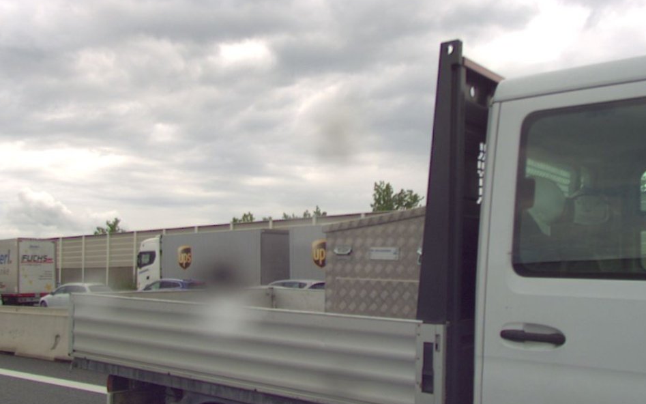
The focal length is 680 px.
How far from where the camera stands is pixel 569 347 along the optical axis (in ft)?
8.52

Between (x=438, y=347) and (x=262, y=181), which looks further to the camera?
(x=262, y=181)

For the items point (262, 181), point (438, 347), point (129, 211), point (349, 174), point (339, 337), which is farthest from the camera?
point (129, 211)

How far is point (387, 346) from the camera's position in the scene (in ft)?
9.76

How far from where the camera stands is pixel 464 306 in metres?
2.79

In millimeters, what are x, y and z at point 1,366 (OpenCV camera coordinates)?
(-5545, 2739, 11179)

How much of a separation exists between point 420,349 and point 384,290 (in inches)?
11.3

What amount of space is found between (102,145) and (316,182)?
1.61 m

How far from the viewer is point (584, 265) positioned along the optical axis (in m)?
2.62

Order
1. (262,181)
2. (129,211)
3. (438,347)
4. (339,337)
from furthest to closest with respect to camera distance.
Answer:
1. (129,211)
2. (262,181)
3. (339,337)
4. (438,347)

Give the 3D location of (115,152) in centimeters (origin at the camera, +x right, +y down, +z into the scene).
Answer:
(-139, -32, 452)

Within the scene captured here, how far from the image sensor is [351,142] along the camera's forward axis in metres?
3.36

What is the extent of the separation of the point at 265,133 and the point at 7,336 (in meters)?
11.1

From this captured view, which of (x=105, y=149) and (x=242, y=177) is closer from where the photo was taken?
(x=242, y=177)

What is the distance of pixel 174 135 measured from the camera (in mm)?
4195

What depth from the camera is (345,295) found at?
3.18 meters

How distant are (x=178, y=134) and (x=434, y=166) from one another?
1720mm

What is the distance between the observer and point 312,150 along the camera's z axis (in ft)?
11.3

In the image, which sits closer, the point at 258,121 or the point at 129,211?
the point at 258,121

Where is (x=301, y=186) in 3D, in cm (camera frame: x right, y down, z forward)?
(-11, -7, 346)

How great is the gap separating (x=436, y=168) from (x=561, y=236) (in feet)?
6.84

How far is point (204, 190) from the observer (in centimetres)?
382

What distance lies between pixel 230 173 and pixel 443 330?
1.51 meters
